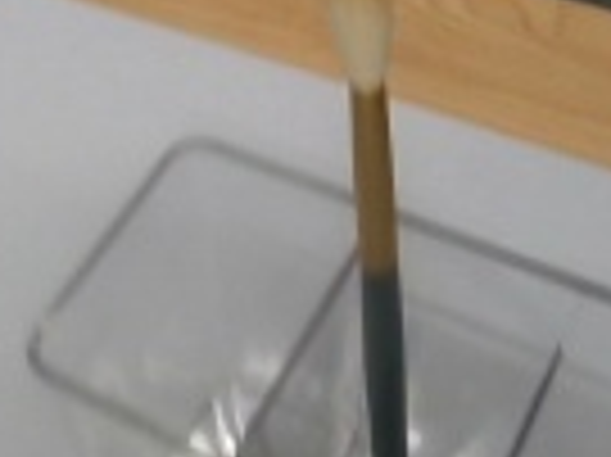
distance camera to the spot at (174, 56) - 14.4 inches.
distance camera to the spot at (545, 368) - 7.5 inches.
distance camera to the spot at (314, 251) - 7.9 inches.
